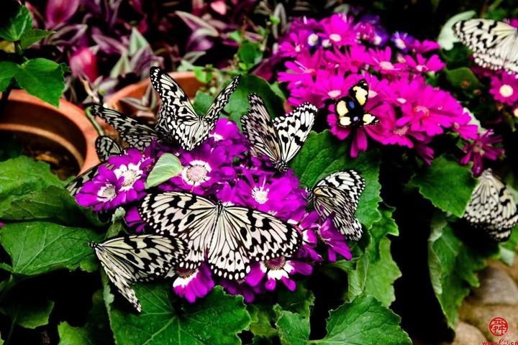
> the depth at the spot at pixel (x=106, y=144)?
(a) 0.59 meters
(b) 0.37 meters
(a)
> is the black and white butterfly at (x=219, y=232) behind the terracotta flower pot at (x=144, y=84) depth-wise
(a) Yes
(b) No
(b)
> Could you estimate how far the flower cluster at (x=229, y=188) is from the camera?
(a) 0.51 meters
(b) 0.75 meters
(a)
> Now find how far the black and white butterfly at (x=219, y=232) is from the spot at pixel (x=106, y=144).
(a) 0.09 meters
(b) 0.27 meters
(c) 0.15 meters
(c)
> please estimate depth for the purple flower at (x=277, y=272)
(a) 0.51 meters
(b) 0.87 meters
(a)
> The spot at pixel (x=122, y=28) nearer to the lens than the spot at pixel (x=465, y=180)?
(a) No
(b) Yes
(a)
> How much distance separates the camera from the spot at pixel (x=116, y=202)?
(a) 0.81 meters
(b) 0.51 meters
(b)
